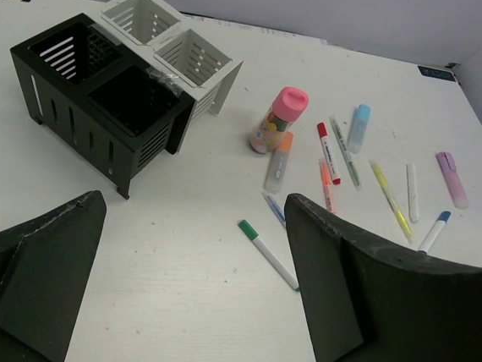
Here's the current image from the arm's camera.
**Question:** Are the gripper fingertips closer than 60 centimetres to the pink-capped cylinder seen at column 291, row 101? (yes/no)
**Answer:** yes

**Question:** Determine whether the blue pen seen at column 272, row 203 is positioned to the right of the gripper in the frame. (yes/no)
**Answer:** yes

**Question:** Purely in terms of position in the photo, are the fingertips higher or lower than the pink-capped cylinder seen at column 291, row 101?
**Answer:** lower

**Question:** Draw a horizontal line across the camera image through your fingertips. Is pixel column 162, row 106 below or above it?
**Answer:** above

